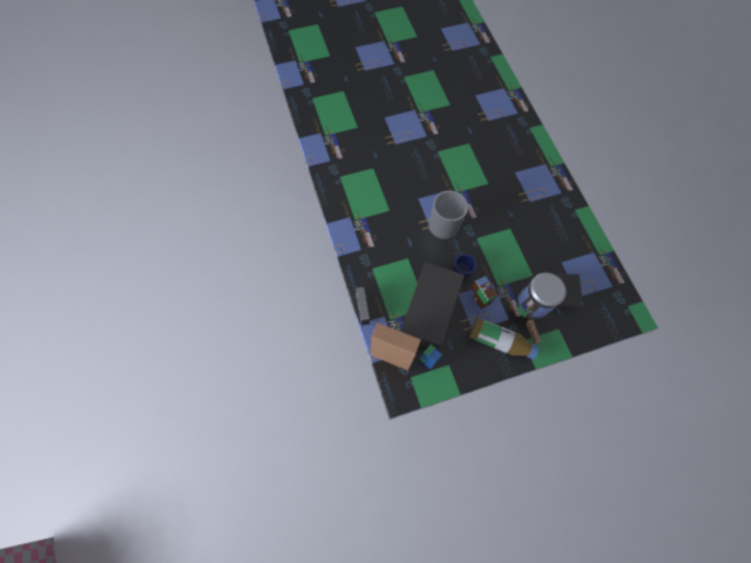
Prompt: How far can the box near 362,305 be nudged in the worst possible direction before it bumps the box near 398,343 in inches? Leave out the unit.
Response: 1.7

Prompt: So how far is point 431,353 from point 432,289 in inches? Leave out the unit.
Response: 5.9

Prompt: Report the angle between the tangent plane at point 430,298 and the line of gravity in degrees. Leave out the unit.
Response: 90

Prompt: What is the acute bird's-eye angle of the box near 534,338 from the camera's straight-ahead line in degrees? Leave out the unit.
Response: 16

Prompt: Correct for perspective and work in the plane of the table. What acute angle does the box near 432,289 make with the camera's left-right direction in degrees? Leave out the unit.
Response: 70

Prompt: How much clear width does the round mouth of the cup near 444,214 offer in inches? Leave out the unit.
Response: 2.9

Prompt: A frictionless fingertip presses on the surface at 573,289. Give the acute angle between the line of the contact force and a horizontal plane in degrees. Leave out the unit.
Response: 90

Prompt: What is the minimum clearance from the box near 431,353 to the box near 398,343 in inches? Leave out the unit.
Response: 0.6

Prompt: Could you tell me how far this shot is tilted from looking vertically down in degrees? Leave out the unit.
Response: 22

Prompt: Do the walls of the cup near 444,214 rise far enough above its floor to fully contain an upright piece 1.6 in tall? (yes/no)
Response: yes

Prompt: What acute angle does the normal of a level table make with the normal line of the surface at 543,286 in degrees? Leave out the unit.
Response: 0

